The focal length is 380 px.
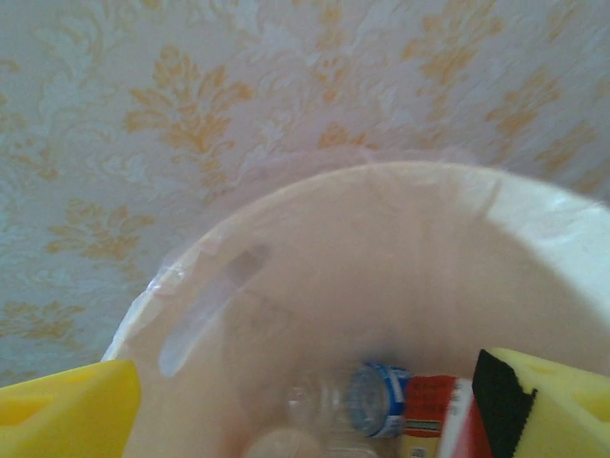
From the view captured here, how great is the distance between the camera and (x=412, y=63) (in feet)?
0.646

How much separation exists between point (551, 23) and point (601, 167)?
219 mm

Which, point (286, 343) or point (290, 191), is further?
point (286, 343)

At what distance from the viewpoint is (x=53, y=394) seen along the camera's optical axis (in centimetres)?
7.2

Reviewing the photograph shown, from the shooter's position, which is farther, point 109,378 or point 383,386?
point 383,386

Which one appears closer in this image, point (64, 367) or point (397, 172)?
point (397, 172)

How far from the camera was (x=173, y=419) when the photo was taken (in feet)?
0.610

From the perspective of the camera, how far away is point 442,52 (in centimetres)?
19.9

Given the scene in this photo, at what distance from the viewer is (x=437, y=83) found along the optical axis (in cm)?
21.4

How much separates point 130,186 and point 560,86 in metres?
0.281

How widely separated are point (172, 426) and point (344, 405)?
218 mm

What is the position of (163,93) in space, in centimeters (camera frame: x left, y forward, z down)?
(6.0, 16.4, -6.0)

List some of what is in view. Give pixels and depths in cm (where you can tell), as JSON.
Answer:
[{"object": "pinkish bag liner", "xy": [381, 277], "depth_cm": 26.5}, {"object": "clear blue-labelled bottle", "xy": [376, 401]}]

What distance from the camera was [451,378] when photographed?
29.5 centimetres

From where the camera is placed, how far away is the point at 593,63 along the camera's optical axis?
0.245 meters

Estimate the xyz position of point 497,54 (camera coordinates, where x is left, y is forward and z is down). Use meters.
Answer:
(-0.112, 0.212, -0.100)

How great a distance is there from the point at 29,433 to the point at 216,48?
147 millimetres

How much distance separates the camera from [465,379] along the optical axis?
0.295 metres
